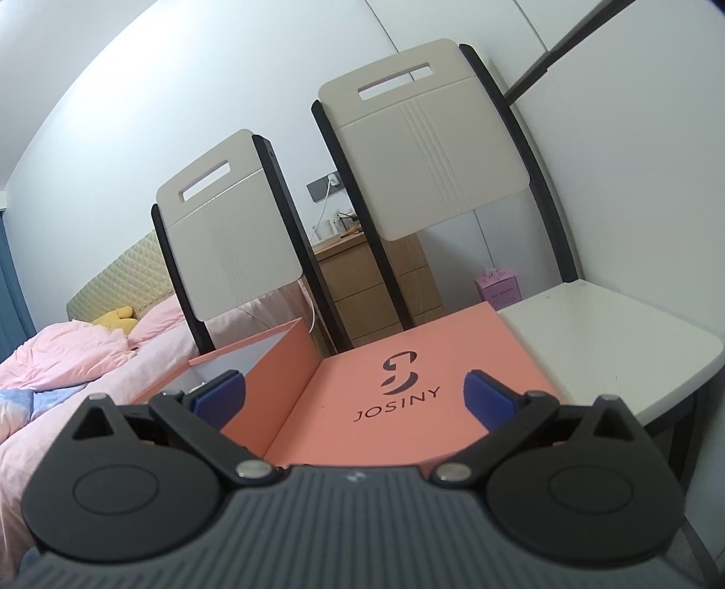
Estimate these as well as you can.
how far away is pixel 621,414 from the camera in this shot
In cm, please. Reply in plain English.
Pixel 621,414 has a depth from the camera of 6.4 cm.
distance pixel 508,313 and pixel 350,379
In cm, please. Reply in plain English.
Straight-line distance, pixel 508,313 to pixel 350,379: 28.3 cm.
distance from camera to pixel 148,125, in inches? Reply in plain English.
In camera coordinates, pixel 148,125 has a depth of 59.1 in.
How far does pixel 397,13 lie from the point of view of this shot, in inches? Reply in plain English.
From the lens, pixel 397,13 is about 34.8 in away.
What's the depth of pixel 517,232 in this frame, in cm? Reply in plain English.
The z-distance from the camera to pixel 517,232 is 90.2 cm.
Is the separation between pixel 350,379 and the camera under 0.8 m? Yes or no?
yes
